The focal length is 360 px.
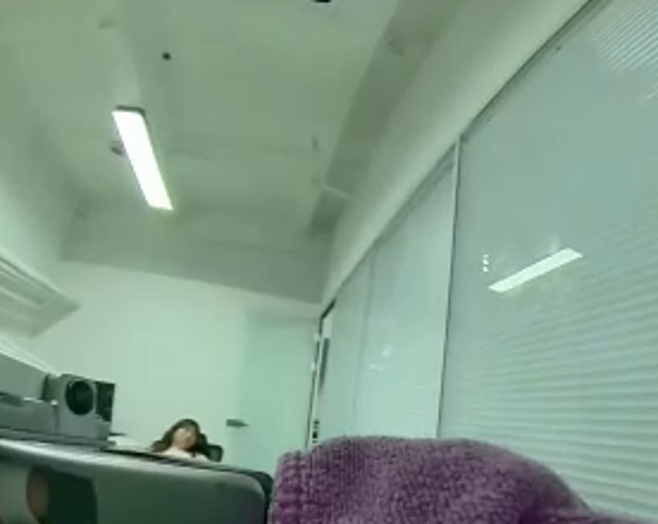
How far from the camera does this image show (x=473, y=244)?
45.63 inches

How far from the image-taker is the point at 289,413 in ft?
12.875

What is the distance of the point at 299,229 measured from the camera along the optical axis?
4705mm

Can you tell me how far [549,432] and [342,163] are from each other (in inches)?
125.51

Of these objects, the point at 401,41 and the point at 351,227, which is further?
the point at 351,227

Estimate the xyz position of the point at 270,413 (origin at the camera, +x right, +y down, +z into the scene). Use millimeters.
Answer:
(-716, 1663, 3889)

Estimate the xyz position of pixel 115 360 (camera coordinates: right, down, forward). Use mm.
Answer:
(-2416, 955, 3819)

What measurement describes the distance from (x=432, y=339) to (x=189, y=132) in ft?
9.835

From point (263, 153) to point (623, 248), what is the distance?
3.292m

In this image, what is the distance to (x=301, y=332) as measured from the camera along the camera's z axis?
14.108ft

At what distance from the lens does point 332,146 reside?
324.4cm

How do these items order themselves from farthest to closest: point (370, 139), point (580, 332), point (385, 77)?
point (370, 139) > point (385, 77) > point (580, 332)

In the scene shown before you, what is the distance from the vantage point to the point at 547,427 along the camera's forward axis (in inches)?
23.55

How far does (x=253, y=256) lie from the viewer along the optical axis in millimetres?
4522

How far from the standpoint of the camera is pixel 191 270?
433.4 centimetres

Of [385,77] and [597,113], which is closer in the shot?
[597,113]

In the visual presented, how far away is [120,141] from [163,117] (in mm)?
412

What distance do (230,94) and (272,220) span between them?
1880 millimetres

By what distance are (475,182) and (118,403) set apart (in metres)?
4.121

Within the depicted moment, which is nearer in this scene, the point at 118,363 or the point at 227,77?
the point at 227,77

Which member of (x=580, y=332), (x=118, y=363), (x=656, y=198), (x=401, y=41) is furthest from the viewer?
(x=118, y=363)

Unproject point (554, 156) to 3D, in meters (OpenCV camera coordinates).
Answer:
(0.562, -0.311, 0.850)

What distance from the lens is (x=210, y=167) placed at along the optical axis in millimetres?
3776
